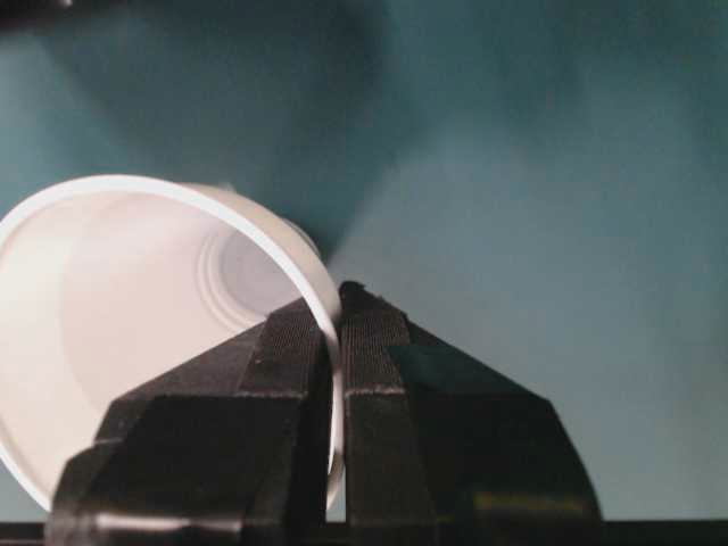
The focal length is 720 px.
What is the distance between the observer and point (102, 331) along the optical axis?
147 mm

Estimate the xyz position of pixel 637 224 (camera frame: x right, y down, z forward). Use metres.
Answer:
(0.073, -0.023, 0.200)

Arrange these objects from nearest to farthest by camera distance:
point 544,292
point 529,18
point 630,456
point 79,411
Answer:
point 79,411 → point 529,18 → point 544,292 → point 630,456

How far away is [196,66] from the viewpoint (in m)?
0.186

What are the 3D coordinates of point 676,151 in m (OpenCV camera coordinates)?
(0.081, -0.042, 0.191)

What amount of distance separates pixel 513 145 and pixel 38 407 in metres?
0.133

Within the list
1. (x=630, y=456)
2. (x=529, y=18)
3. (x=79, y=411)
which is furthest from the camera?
(x=630, y=456)

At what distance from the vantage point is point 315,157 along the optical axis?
0.195 metres

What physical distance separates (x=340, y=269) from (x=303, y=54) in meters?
0.061

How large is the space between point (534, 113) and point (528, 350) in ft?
0.234

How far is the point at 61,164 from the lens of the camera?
19.8 cm

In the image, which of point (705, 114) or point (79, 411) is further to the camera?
point (705, 114)

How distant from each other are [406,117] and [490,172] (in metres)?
0.027

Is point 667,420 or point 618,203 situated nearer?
point 618,203

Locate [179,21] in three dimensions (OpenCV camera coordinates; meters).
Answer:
(-0.051, -0.074, 0.181)

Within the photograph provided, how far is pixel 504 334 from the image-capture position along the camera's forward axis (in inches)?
8.49

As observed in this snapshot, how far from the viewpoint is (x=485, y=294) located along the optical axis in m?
0.210

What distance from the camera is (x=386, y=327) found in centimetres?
9.9

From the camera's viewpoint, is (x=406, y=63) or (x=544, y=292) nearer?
(x=406, y=63)

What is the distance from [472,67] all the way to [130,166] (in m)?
0.097

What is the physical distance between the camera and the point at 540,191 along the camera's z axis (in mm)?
197

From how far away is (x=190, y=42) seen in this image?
184 millimetres

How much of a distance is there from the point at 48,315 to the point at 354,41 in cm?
10.2
